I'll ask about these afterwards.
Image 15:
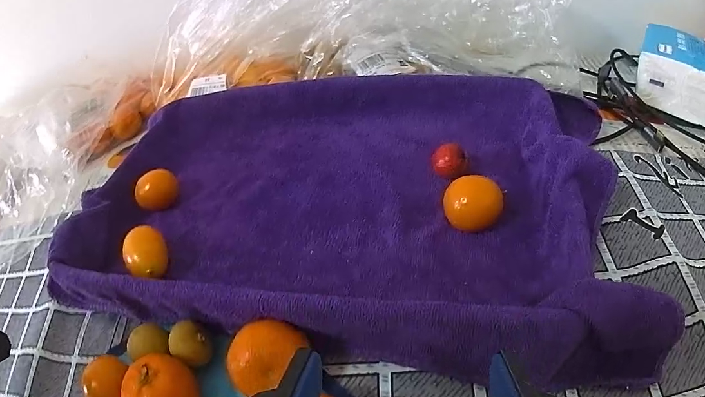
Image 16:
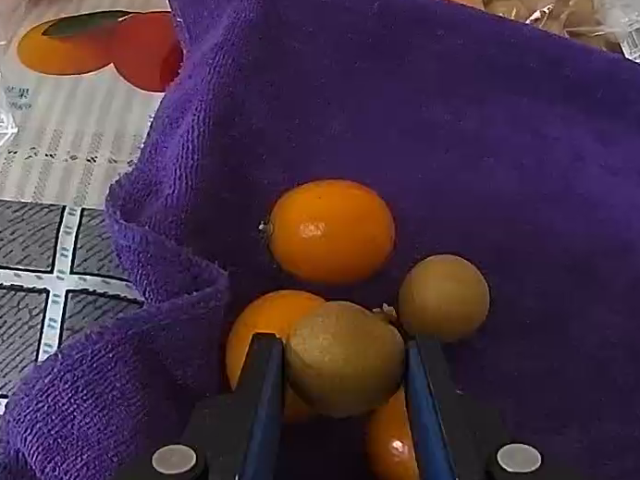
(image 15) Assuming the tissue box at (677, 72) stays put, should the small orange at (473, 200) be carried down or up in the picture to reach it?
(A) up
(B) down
A
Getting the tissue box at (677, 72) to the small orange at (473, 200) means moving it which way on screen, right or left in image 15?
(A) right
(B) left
B
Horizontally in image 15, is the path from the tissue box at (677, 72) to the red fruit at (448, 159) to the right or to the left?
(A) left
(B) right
A
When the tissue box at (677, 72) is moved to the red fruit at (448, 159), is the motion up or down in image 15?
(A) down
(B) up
A
